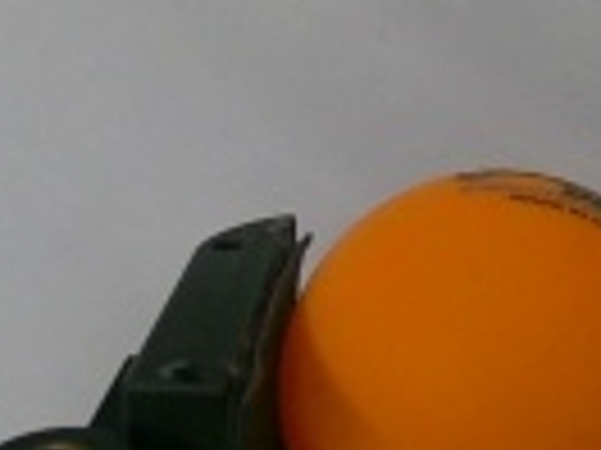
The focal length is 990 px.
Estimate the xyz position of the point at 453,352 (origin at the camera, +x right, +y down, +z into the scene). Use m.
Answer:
(0.011, 0.009, 0.069)

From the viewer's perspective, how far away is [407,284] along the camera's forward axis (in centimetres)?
7.2

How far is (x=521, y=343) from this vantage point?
6.9 centimetres

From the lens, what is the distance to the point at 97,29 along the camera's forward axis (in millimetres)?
161

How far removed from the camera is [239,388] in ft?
0.23

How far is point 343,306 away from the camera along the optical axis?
0.07 metres

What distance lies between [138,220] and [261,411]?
72 millimetres

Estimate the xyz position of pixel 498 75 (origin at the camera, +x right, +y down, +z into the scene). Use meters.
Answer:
(0.029, -0.022, 0.143)

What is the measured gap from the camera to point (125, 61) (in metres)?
0.16

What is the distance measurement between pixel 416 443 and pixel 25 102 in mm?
106

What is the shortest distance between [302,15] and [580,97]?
0.148 feet

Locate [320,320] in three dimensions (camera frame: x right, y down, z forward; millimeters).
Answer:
(2, 7, 76)

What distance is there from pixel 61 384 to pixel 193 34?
0.06 m

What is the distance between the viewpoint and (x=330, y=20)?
153 millimetres

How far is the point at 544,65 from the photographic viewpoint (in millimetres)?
142

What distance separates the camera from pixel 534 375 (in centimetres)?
6.9
